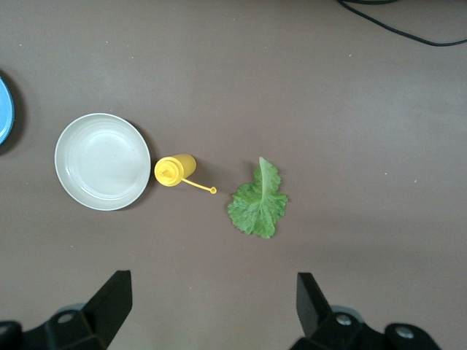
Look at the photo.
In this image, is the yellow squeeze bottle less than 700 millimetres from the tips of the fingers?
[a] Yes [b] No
[a] Yes
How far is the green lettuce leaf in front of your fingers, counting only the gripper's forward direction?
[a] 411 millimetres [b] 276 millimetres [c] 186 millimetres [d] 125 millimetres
[a] 411 millimetres
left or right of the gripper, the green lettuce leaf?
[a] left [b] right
[b] right
